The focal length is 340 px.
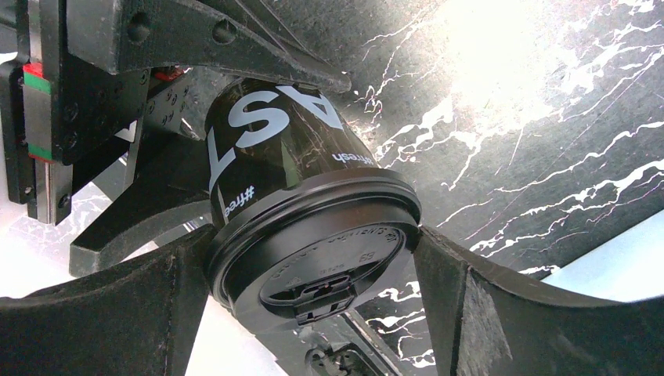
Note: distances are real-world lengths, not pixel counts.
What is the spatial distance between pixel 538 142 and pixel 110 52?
280mm

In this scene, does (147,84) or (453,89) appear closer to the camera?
(147,84)

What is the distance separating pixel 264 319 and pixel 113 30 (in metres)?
0.10

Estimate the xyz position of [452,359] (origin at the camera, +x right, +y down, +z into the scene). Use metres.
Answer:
(0.037, 0.051, 0.103)

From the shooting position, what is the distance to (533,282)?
85 mm

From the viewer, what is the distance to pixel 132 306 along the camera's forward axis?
0.08m

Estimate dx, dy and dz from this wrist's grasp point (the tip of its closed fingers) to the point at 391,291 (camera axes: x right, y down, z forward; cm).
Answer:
(7.1, 8.8, 21.0)

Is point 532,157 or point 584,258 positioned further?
point 584,258

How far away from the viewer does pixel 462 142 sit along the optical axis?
27.2 cm

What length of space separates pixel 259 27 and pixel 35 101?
0.08m

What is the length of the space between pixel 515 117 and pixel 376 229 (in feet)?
0.66

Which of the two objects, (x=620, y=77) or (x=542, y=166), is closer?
(x=620, y=77)

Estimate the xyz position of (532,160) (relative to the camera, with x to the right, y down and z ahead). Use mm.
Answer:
(160, -25, 270)

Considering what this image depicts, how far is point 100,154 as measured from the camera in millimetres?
150

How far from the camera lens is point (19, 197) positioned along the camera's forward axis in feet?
0.36

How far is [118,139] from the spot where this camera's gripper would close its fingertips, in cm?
9.7

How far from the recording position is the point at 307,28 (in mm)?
247

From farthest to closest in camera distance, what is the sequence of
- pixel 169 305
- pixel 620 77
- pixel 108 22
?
pixel 620 77 > pixel 169 305 > pixel 108 22

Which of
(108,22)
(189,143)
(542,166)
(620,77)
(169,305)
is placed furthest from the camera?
(542,166)

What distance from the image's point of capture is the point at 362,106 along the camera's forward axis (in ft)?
0.88

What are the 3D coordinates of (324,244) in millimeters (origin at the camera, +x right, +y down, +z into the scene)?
(-3, 17, 109)

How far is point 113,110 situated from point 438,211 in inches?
10.16

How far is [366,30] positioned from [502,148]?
140mm

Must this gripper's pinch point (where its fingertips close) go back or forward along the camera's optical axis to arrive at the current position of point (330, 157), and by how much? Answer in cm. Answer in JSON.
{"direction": "back", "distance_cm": 2.9}

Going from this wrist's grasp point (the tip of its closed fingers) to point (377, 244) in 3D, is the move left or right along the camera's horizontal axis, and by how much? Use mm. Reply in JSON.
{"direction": "right", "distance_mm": 24}

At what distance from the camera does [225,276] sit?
0.11 m

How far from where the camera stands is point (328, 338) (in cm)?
41.4
